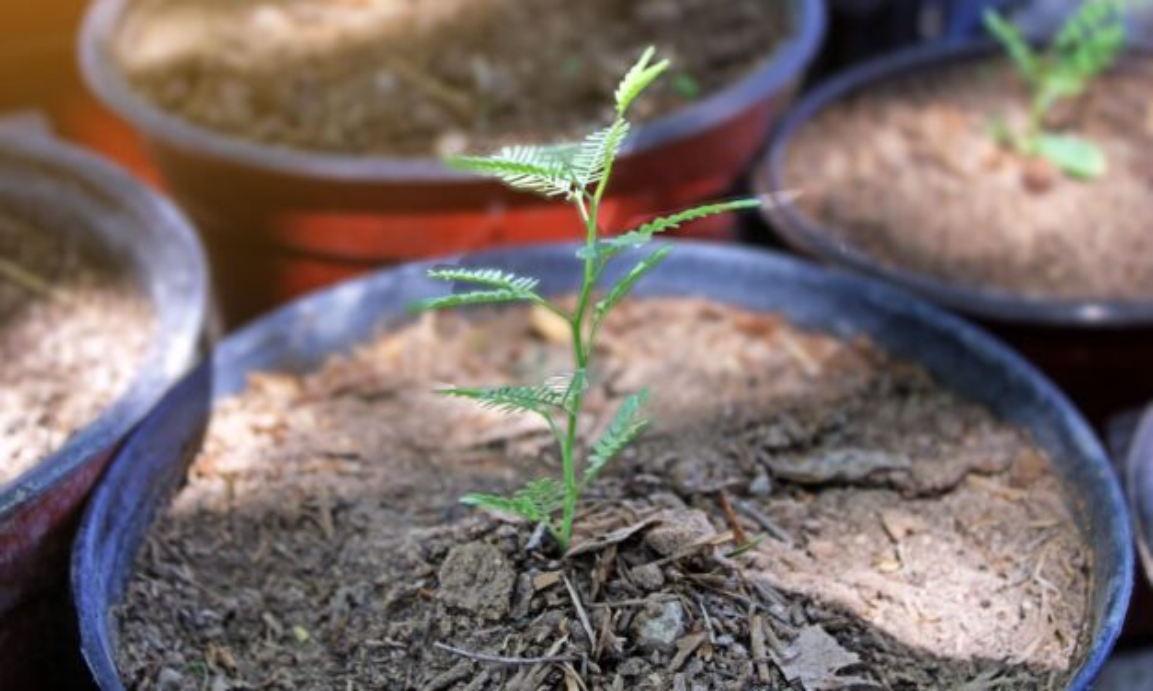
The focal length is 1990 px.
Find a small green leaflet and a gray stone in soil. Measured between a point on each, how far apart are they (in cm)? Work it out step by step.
Small green leaflet: at (677, 221), depth ≈ 45.1 cm
Gray stone in soil: at (477, 579), depth ≈ 48.4 cm
Offset across the image ≈ 9.7 cm
Depth offset = 48.4 - 45.1 = 3.3 cm
Straight-line distance = sqrt(offset across the image^2 + depth offset^2) = sqrt(9.7^2 + 3.3^2) = 10.2 cm
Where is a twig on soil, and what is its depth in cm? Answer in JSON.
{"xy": [506, 660], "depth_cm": 46.5}
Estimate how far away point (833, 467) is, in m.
0.542
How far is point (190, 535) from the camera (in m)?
0.529
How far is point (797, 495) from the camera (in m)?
0.534
